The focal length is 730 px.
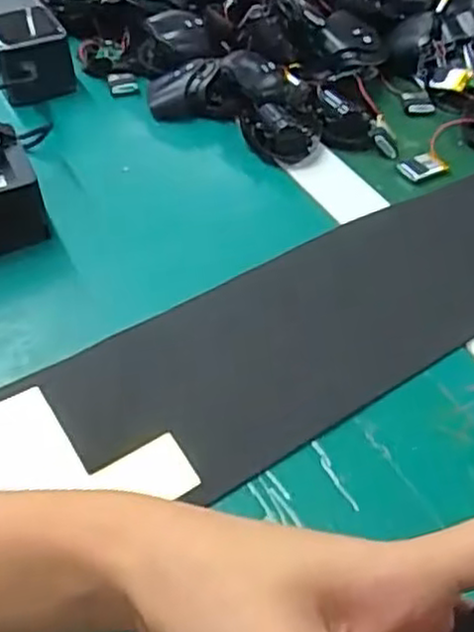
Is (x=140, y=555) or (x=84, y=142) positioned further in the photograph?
(x=84, y=142)

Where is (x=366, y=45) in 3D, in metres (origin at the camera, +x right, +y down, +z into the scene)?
(0.103, -0.216, 0.560)

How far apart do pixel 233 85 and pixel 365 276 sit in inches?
7.17

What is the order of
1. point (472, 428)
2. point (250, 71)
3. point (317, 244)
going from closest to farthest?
point (472, 428), point (317, 244), point (250, 71)

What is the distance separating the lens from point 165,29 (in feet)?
1.761

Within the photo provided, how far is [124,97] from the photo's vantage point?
21.82 inches

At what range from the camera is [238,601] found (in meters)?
0.196

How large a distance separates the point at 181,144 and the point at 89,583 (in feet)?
1.160

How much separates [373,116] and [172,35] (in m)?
0.164

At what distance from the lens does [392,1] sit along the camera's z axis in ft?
1.907

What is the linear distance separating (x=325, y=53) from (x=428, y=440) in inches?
14.05

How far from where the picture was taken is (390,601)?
0.193m

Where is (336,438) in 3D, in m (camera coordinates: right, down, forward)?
(0.047, 0.056, 0.344)

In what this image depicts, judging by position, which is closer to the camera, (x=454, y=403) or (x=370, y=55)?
(x=454, y=403)

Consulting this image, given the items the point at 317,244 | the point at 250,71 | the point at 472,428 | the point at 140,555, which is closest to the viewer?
the point at 140,555

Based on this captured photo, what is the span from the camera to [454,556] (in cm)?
20.4

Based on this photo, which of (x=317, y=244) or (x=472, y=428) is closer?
(x=472, y=428)

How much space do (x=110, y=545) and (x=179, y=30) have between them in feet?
1.398

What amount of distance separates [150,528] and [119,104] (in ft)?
1.322

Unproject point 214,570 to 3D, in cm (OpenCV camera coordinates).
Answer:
(-0.6, 6.7, 20.4)

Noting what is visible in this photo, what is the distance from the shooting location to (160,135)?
0.522m

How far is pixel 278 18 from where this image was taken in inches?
22.14

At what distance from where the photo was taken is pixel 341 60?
563 millimetres
